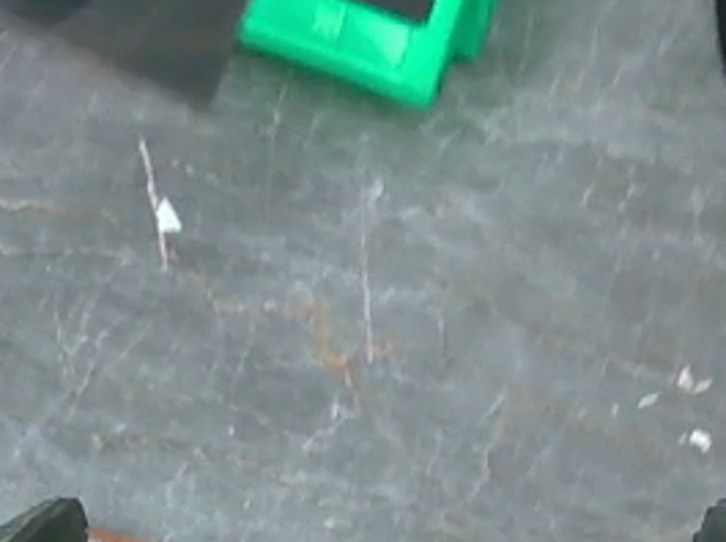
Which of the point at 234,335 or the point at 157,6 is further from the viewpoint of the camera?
the point at 234,335

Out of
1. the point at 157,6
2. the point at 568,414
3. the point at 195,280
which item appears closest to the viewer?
the point at 157,6

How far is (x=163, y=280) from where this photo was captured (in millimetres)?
418

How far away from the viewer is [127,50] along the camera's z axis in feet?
0.809

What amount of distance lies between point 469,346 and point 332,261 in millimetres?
64

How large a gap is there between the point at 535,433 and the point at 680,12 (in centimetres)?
23.1

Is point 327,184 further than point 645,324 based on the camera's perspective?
Yes

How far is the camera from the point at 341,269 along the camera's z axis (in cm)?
42.0

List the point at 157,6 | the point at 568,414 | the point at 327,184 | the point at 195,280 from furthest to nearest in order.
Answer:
1. the point at 327,184
2. the point at 195,280
3. the point at 568,414
4. the point at 157,6

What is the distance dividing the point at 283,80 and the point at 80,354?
154 mm

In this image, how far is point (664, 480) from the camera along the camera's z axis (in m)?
0.366

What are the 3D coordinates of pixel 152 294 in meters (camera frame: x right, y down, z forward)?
(-0.080, 0.010, 0.414)

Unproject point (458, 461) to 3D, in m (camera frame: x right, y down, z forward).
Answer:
(0.034, 0.067, 0.372)

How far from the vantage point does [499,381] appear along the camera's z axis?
39.0 cm

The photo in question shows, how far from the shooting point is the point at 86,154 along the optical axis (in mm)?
455

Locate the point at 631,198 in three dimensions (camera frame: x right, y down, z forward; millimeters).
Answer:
(109, -29, 439)

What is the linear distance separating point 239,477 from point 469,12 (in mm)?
211

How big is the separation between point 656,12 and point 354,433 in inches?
10.01

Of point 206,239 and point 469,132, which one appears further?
point 469,132

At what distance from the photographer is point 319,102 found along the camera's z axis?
470 mm

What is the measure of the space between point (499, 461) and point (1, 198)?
0.226 m

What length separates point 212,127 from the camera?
1.520 ft

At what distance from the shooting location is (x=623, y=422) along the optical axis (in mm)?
380
